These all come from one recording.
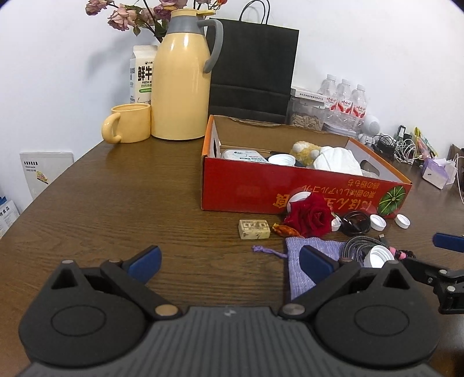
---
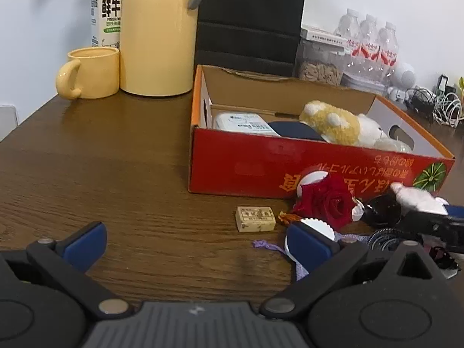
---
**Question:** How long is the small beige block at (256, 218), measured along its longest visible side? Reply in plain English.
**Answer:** Around 1.4 inches, longest side.

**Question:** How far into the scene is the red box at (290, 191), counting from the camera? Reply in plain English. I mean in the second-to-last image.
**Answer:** Its depth is about 10.0 inches.

